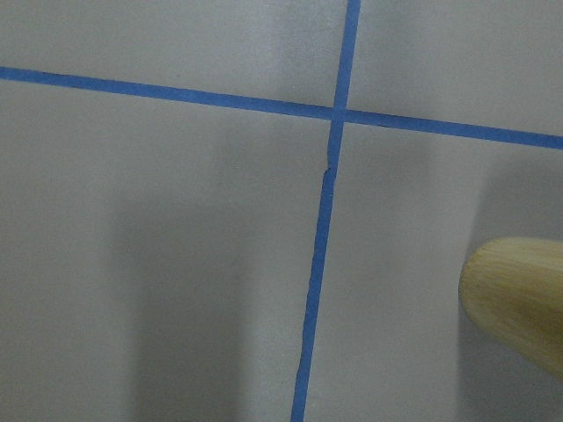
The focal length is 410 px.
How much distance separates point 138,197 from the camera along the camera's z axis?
1.066ft

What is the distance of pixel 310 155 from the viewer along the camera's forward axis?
1.057 ft

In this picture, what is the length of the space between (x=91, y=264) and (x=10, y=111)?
139 millimetres

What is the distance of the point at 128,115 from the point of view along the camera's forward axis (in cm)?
32.5

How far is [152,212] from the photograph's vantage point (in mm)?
325

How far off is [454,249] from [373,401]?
13.6 cm

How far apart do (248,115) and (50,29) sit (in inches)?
6.87

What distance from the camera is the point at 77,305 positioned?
32.6 cm

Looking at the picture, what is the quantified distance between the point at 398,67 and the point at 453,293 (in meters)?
0.183

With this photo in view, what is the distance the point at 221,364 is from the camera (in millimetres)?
324

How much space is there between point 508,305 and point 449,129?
143mm

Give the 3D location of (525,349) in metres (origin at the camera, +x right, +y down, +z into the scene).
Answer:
(0.139, 0.080, 0.232)

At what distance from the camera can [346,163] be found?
322 mm

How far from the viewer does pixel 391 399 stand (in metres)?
0.322

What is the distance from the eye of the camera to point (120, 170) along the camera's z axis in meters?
0.325

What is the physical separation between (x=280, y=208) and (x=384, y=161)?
0.298ft

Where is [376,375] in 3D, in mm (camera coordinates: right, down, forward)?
(75, 132, 322)

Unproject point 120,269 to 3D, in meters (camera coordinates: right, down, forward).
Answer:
(-0.130, 0.048, 0.325)
